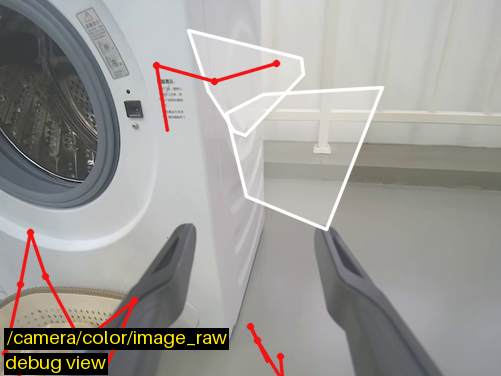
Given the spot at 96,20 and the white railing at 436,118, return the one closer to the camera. The spot at 96,20 is closer to the camera.
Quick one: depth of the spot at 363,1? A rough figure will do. Approximately 44 inches.
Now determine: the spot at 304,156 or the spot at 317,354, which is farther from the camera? The spot at 304,156 is more distant.
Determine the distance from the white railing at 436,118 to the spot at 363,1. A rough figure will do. My estimate is 20 inches.
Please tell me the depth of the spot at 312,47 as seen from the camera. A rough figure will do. The camera is 48 inches from the spot at 312,47.
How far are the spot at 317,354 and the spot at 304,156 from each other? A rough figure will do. Just about 33 inches.
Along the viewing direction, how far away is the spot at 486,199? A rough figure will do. Close to 40 inches.
